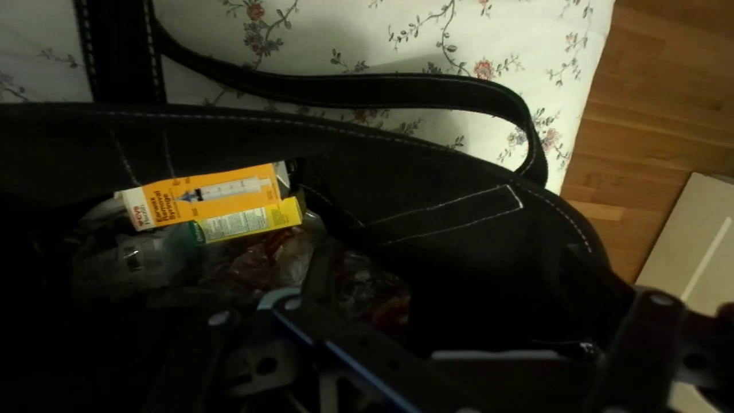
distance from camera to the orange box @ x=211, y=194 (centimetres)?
Depth: 37.0 centimetres.
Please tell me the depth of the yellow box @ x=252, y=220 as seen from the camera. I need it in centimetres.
39.8 centimetres, roughly.
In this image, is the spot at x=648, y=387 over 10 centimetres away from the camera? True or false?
False.
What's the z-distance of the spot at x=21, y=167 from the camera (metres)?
Depth: 0.237 metres.
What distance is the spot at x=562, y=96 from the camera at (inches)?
20.7 inches or so.
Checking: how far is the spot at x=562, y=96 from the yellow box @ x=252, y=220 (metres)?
Estimated: 0.403 metres.
